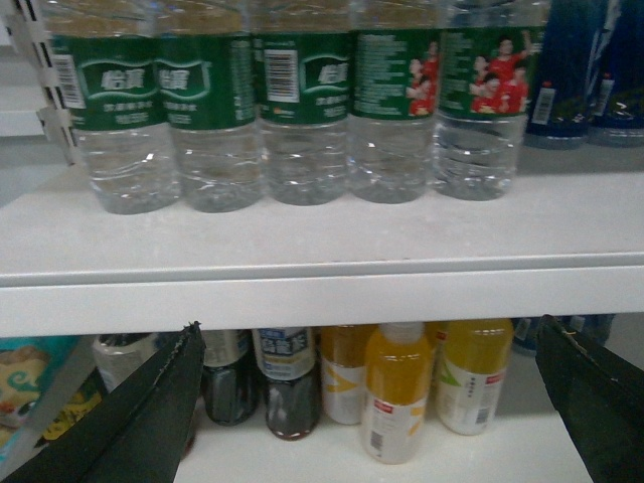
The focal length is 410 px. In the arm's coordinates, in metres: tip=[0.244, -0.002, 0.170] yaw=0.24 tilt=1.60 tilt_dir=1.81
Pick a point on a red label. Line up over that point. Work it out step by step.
Red label: pixel (383, 407)
Where the gripper would land: (360, 482)
Gap right in the picture ≈ 0.041 m
Gap up in the picture ≈ 0.192 m
Picture right, in the arm's axes = (cos(yaw), sin(yaw)) = (cos(0.24), sin(0.24)) = (0.971, 0.238)
Picture up, in the arm's axes = (-sin(yaw), cos(yaw)) = (-0.238, 0.971)
Move = gap right × picture right + gap up × picture up = 0.041 × (0.971, 0.238) + 0.192 × (-0.238, 0.971) = (-0.006, 0.196) m
New position = tip + move = (0.244, -0.002) + (-0.006, 0.196) = (0.238, 0.194) m
Length of the move = √((-0.006)² + 0.196²) = 0.196 m
Lined up before moving (within 0.02 m)? 0.196 ≥ 0.02, so no
